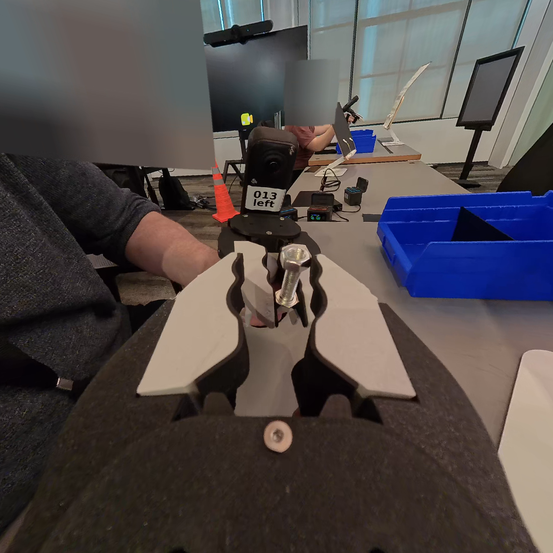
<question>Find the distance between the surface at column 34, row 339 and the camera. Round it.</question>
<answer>8 inches</answer>
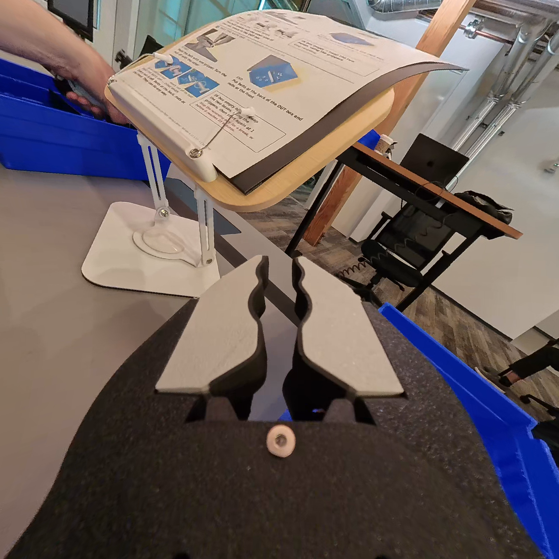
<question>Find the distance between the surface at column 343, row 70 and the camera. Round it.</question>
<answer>11 inches</answer>
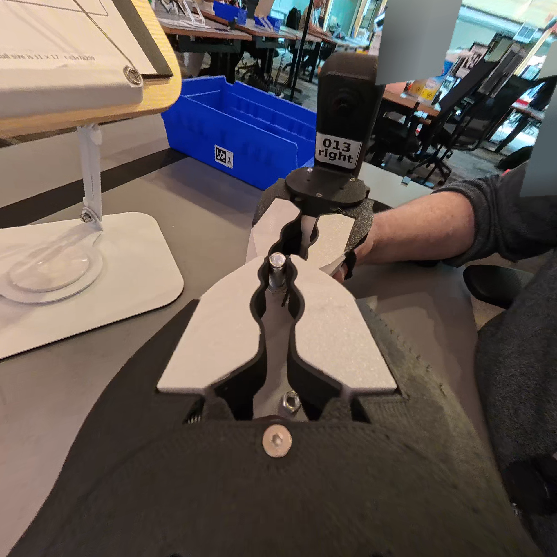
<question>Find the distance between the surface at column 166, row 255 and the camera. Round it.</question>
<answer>12 inches</answer>
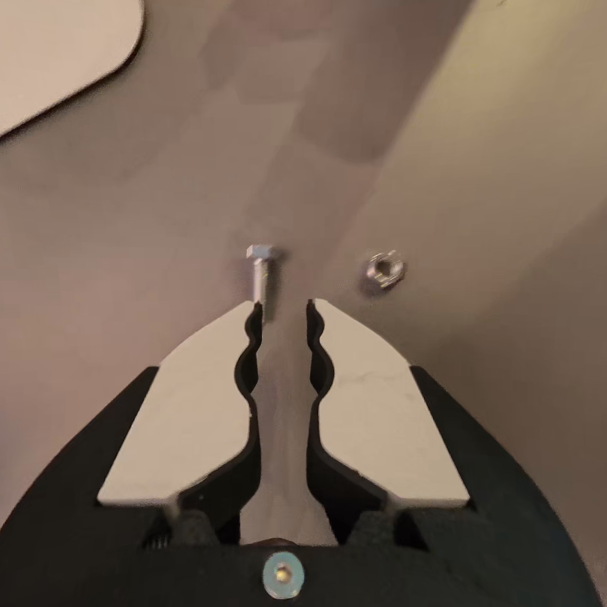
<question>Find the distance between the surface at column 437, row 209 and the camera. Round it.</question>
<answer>7 inches</answer>
